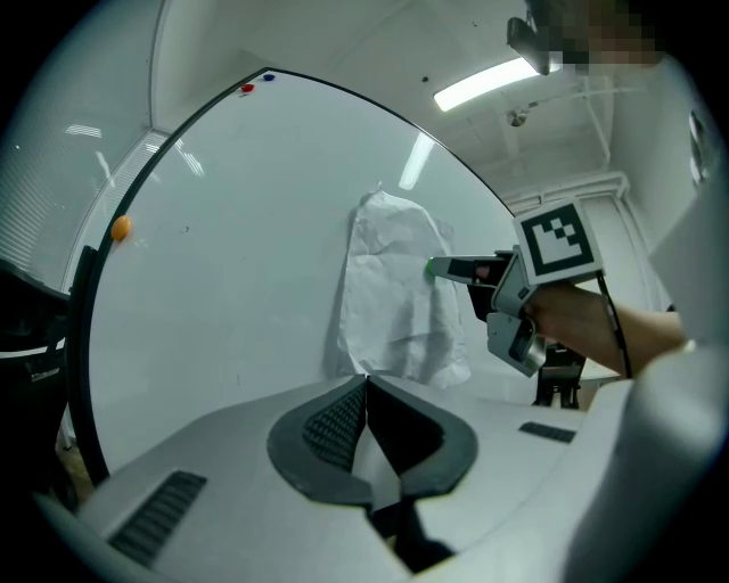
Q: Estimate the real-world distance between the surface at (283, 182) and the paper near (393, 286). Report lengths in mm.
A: 199
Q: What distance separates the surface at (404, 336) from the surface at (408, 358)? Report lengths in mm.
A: 29
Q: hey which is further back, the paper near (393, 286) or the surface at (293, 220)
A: paper near (393, 286)
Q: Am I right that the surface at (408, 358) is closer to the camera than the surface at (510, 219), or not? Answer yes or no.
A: yes
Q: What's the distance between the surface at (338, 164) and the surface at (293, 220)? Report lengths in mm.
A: 132
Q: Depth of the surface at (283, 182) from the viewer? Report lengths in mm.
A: 186
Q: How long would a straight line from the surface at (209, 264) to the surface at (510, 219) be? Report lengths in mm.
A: 998
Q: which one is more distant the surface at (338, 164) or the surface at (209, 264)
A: surface at (338, 164)
